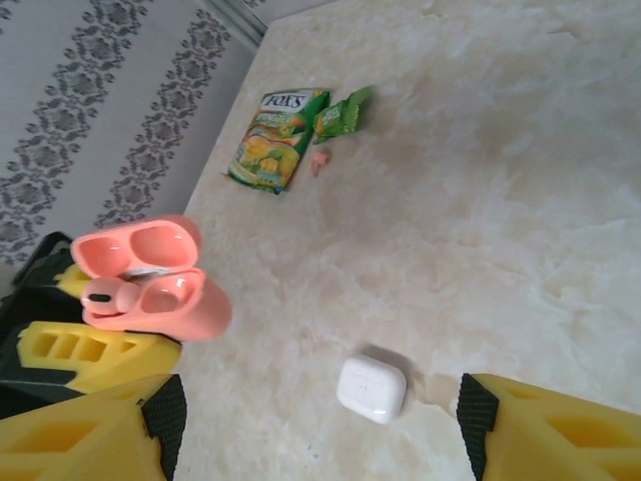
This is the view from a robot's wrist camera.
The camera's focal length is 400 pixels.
Q1. Suppose this photo were printed on window glass so it reads correctly from indoors. Seen from indoors, is the green packet near (337, 120) to the right or left of the pink earbud near (107, 296)?
A1. Right.

Q2. If the pink earbud near (107, 296) were spun around to face directly toward the green packet near (337, 120), which side of the picture would it be facing, right or left?
A2. Right.

Q3. Panning which way, right or left, would be sensible if you want the salmon-pink charging case near (181, 305) centred in the shot?
A3. Left.

